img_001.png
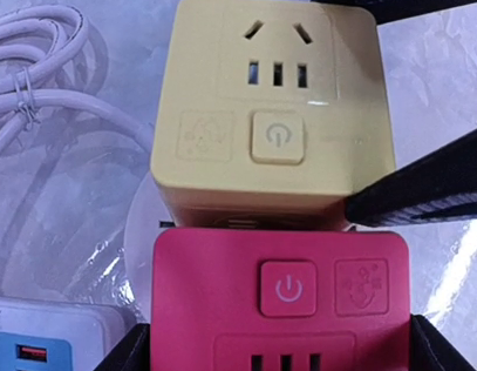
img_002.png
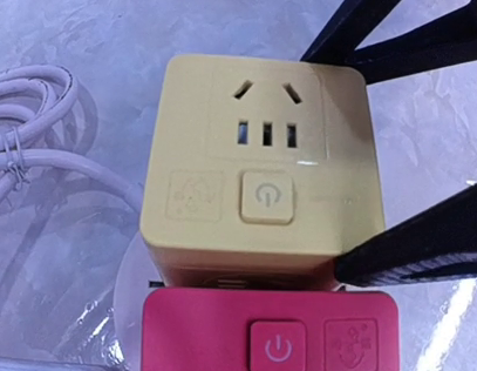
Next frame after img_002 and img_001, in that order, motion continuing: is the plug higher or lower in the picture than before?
higher
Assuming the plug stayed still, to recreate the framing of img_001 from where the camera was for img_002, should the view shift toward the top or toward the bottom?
toward the bottom
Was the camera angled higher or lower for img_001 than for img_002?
lower
